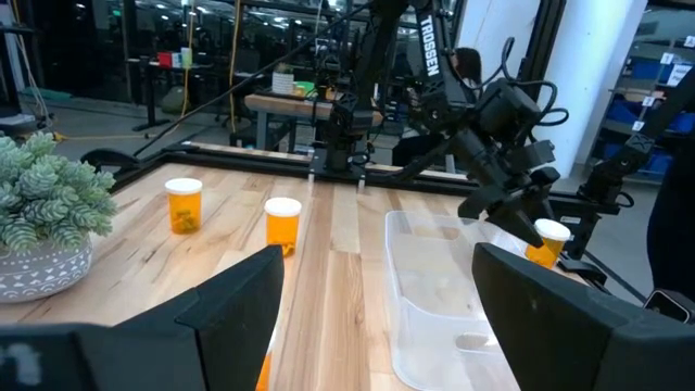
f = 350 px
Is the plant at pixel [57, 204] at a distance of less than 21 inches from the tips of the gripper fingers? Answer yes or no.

yes

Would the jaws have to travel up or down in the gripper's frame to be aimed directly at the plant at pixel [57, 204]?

down

